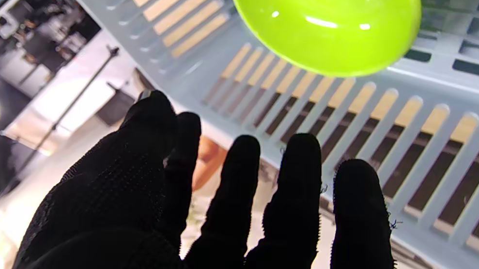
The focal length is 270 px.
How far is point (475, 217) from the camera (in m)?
0.188
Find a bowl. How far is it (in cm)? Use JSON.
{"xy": [325, 9], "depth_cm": 24.3}
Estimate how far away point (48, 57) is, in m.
3.048
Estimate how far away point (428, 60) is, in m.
0.227
